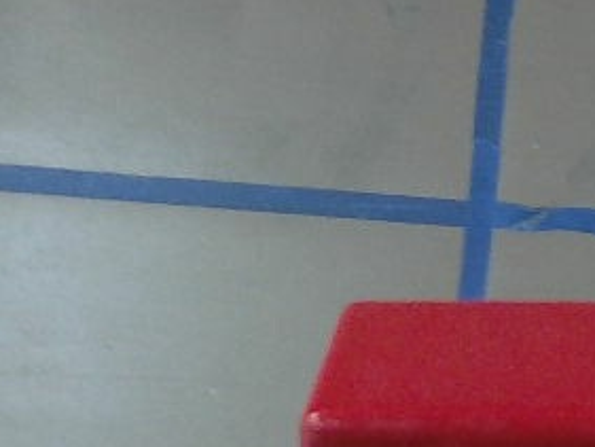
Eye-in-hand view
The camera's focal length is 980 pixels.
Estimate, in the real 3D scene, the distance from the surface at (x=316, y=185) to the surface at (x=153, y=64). about 6.9 centimeters
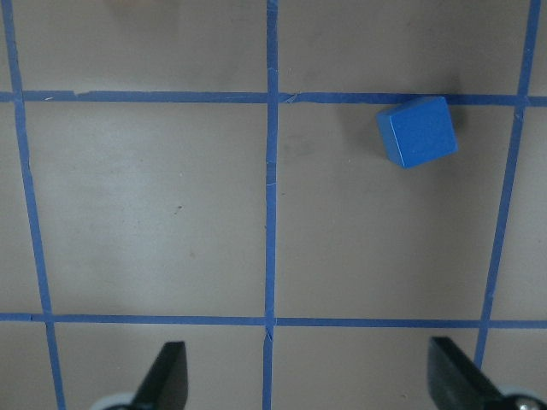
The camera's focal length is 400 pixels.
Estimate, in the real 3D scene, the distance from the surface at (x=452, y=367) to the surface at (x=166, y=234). about 33.8 centimeters
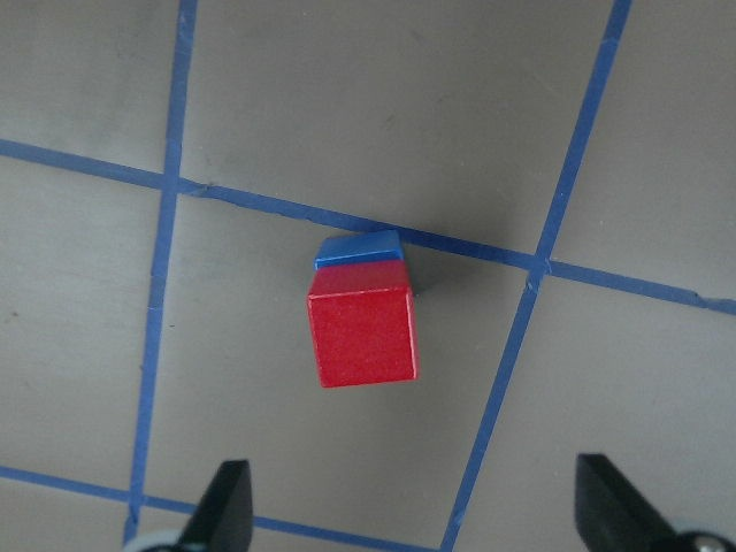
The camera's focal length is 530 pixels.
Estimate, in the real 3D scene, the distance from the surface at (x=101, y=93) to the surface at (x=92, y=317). about 14.5 centimeters
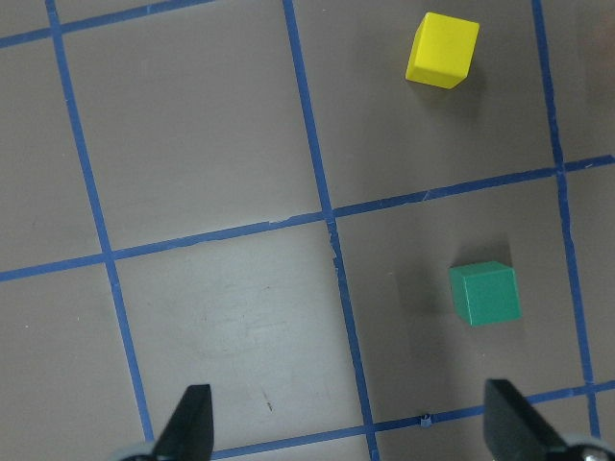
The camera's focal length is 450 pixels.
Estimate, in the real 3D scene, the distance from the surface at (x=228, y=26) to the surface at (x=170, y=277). about 26.6 centimeters
